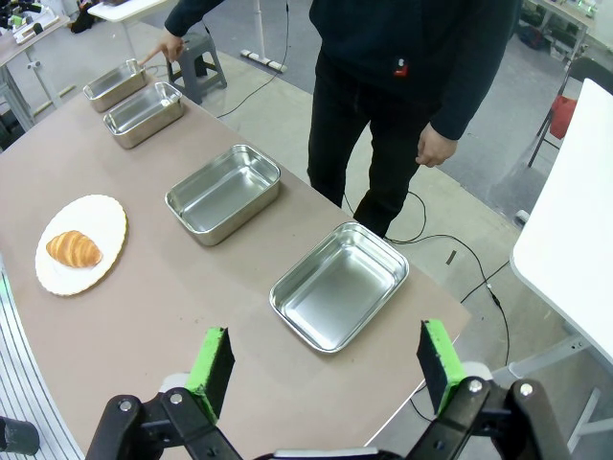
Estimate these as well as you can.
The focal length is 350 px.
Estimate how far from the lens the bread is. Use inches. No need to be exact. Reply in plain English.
It's 21 inches away.
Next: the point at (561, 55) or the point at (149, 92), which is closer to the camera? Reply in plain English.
The point at (149, 92), by the look of it.
